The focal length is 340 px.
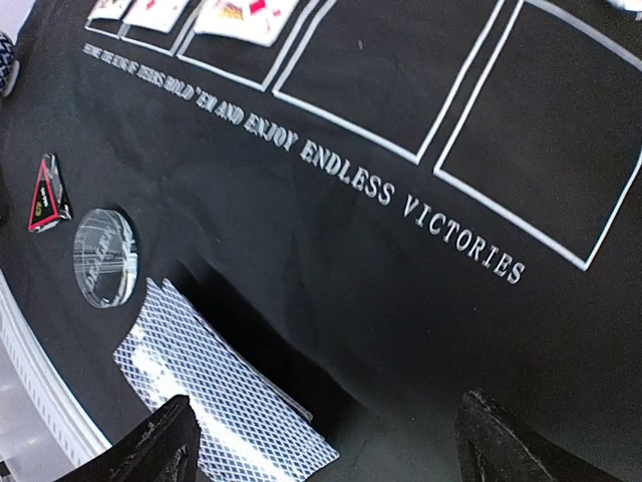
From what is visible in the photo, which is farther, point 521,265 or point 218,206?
point 218,206

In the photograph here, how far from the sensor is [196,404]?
0.418 ft

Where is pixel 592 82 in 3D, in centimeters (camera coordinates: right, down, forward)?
(10.6, -6.2, 9.6)

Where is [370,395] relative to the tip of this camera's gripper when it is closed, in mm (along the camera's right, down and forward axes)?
(18, 10, 34)

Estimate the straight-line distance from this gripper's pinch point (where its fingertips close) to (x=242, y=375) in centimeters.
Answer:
4.3

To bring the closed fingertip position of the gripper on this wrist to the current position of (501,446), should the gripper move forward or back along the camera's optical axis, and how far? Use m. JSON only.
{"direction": "back", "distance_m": 0.027}

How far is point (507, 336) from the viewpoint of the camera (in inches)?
4.33

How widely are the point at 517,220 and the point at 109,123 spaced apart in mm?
230

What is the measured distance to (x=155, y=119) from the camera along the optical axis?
0.17 metres

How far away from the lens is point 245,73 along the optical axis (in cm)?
14.6

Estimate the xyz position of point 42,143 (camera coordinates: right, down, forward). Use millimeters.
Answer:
(-245, -84, 221)

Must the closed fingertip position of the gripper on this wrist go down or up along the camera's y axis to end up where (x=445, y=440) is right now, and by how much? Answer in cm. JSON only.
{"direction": "down", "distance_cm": 2.9}

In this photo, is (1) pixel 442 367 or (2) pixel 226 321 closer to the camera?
(1) pixel 442 367

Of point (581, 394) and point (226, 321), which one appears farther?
point (226, 321)

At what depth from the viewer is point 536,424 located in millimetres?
104

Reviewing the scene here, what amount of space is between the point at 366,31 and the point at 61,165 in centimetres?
23.4

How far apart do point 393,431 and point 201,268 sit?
11.2 centimetres

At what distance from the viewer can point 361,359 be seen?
5.06 inches

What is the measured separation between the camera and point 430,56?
0.12m

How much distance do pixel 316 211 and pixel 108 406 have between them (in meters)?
0.20

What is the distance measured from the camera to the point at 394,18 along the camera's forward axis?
122mm

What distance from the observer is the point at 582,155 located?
0.326ft

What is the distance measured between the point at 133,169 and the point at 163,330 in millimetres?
95

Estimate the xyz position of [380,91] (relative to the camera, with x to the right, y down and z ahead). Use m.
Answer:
(0.023, -0.058, 0.125)

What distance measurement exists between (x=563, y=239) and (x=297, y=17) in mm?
147
